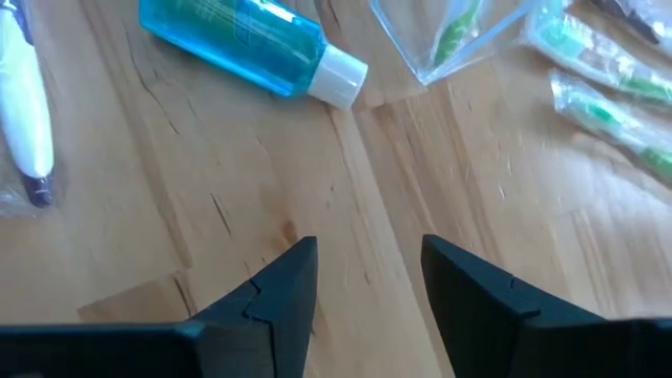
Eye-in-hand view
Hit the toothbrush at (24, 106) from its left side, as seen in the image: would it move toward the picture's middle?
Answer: yes
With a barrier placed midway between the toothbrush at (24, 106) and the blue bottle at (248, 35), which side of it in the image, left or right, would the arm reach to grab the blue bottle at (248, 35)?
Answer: right
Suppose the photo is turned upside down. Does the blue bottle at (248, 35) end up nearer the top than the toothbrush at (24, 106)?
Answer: no
